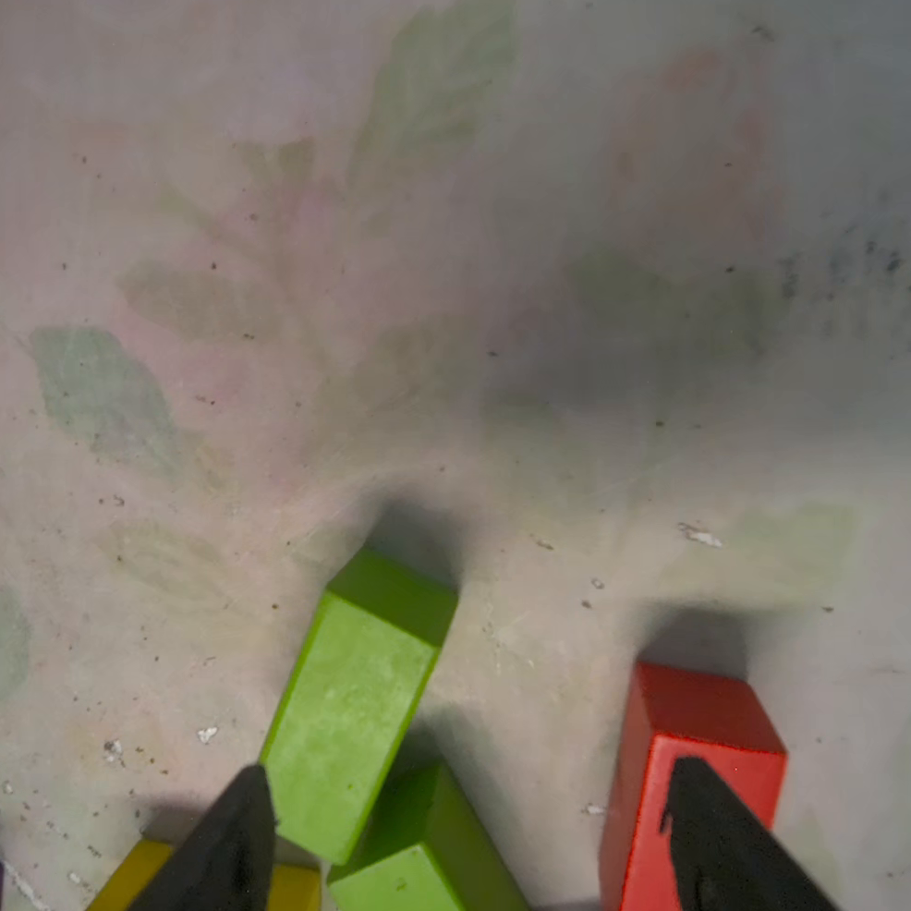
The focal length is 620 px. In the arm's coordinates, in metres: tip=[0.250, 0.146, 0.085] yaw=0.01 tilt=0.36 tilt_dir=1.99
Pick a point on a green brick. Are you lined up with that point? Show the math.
Green brick: pixel (371, 648)
Spot straight below the gripper: (495, 586)
Gap right in the image: about -0.026 m
Gap up in the image: about -0.004 m
Image right, in the arm's axes = (cos(yaw), sin(yaw)) = (cos(0.01), sin(0.01)) = (1.000, 0.010)
Image up, in the arm's axes = (-sin(yaw), cos(yaw)) = (-0.010, 1.000)
Move = gap right * image right + gap up * image up = -0.026 * (1.000, 0.010) + (-0.004) * (-0.010, 1.000) = (-0.026, -0.004) m
Goal = tip + move = (0.250, 0.146) + (-0.026, -0.004) = (0.224, 0.142) m
Distance to move = sqrt((-0.026)^2 + (-0.004)^2) = 0.026 m
Lined up (within 0.02 m)? 0.026 >= 0.02, so no
